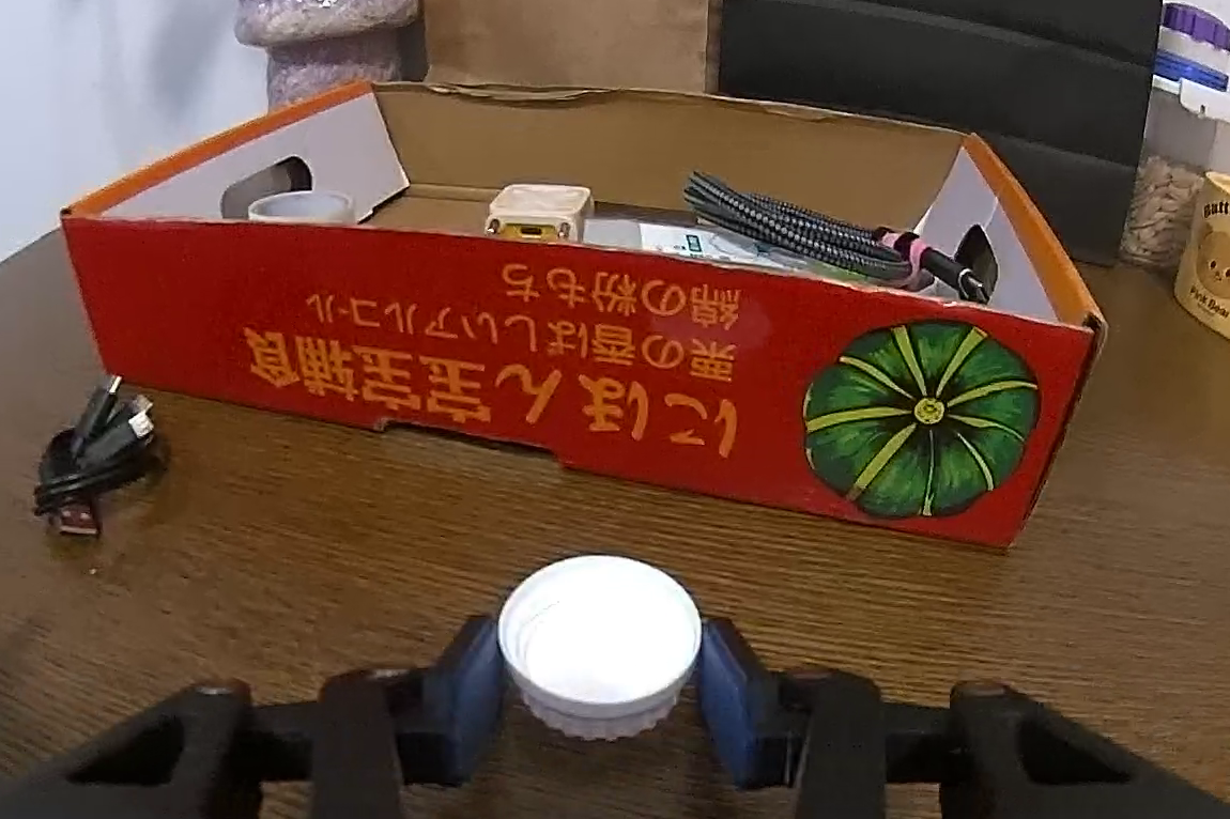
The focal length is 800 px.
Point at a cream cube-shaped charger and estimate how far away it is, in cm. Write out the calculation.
Pixel: (536, 214)
Edge pixels: (489, 210), (588, 215)
Span in pixels = sqrt((588 - 489)^2 + (215 - 210)^2) = 99 px
Actual span: about 4.2 cm
Distance from the camera = focal length * actual span / span in pixels = 800 * 4.2 / 99 = 33.9 cm
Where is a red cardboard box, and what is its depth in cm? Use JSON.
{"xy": [557, 381], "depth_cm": 21.1}
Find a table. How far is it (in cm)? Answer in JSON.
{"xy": [1136, 638], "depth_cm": 17.5}
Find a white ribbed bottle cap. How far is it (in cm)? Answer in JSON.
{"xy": [599, 651], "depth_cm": 14.3}
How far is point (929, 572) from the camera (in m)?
0.197
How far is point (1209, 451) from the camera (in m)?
0.248
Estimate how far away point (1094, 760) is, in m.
0.069
